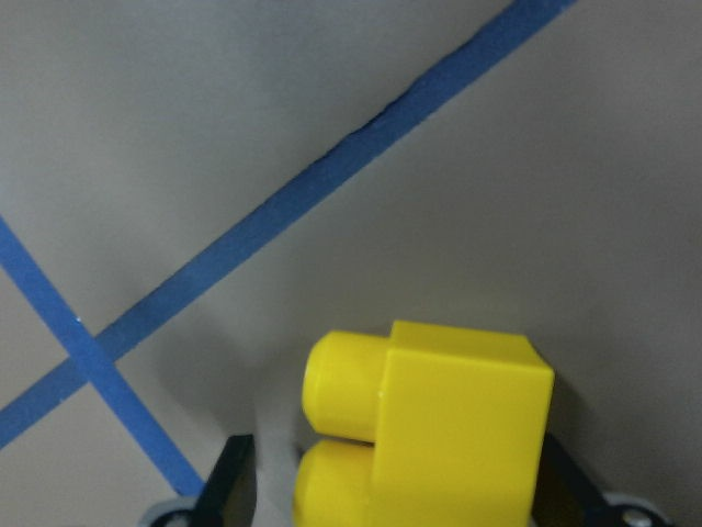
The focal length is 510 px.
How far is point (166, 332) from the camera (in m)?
0.149
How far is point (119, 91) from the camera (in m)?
0.142
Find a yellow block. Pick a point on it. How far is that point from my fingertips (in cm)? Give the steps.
Where the fingertips would meet: pixel (393, 448), depth ≈ 16.0 cm
Yellow block: pixel (422, 428), depth ≈ 11.2 cm
Forward = object depth − fingertip depth = 11.2 − 16.0 = -4.8 cm
Right of the fingertips ≈ 0.3 cm
Down from the fingertips ≈ -2.1 cm
Total distance = √(forward² + right² + down²) = √((-4.8)² + 0.3² + (-2.1)²) = 5.2 cm
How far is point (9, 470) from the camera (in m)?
0.159
